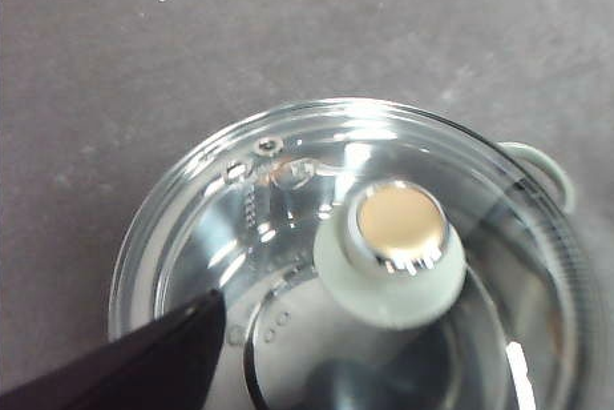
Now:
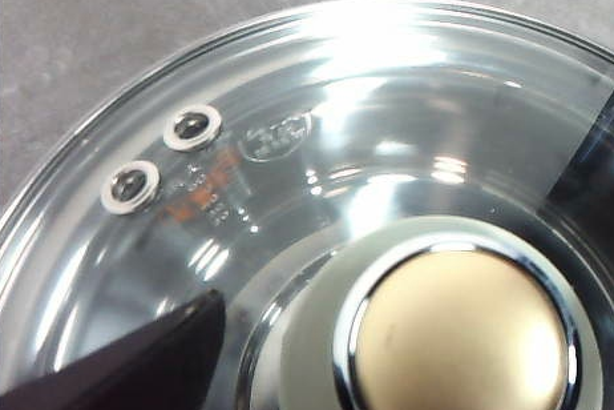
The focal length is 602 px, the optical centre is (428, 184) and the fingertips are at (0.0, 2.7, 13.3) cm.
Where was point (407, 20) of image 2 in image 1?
[378, 113]
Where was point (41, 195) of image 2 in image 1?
[183, 172]
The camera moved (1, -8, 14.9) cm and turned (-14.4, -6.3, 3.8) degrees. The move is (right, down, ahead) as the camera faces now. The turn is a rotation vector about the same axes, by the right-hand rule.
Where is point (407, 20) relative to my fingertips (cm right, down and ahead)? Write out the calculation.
In image 1: (378, 113)
Lens distortion: small
With the camera's turn undone = (378, 113) rotated by (14.4, 6.3, -3.8) degrees = (433, -47)
Disparity in y = -47 − 20 = -67 px
Pixels from centre = -47 − 184 = -231 px
Depth = (focal length × move down − pixels from centre × move ahead) ÷ disparity = (602 × (-8) − (-231) × 14.9) ÷ (-67) = (-4816 − (-3441.9)) ÷ (-67) = -1374.1 ÷ (-67) = 20.5 cm
Right of the camera = (x − centre x) × depth ÷ focal length = (407 − 428) × 20.5 ÷ 602 = -0.7 cm
Down from the camera = (y − centre y) × depth ÷ focal length = (20 − 184) × 20.5 ÷ 602 = -5.6 cm
Offset = (right, down, depth) − fingertips = (-0.7, -5.6, 20.5) − (0.0, 2.7, 13.3) = (-0.7, -8.3, 7.2) cm
Between the fingers? no
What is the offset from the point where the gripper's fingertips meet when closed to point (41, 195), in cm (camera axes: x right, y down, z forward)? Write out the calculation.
In image 1: (183, 172)
Lens distortion: small
With the camera's turn undone = (183, 172) rotated by (14.4, 6.3, -3.8) degrees = (245, 34)
Disparity in x = 245 − 41 = 204 px
Pixels from centre = 245 − 428 = -183 px
Depth = (focal length × move right − pixels from centre × move ahead) ÷ disparity = (602 × 1 − (-183) × 14.9) ÷ 204 = (602 − (-2726.7)) ÷ 204 = 3328.7 ÷ 204 = 16.3 cm
Right of the camera = (x − centre x) × depth ÷ focal length = (41 − 428) × 16.3 ÷ 602 = -10.5 cm
Down from the camera = (y − centre y) × depth ÷ focal length = (195 − 184) × 16.3 ÷ 602 = 0.3 cm
Offset = (right, down, depth) − fingertips = (-10.5, 0.3, 16.3) − (0.0, 2.7, 13.3) = (-10.5, -2.4, 3.0) cm
Between the fingers? no
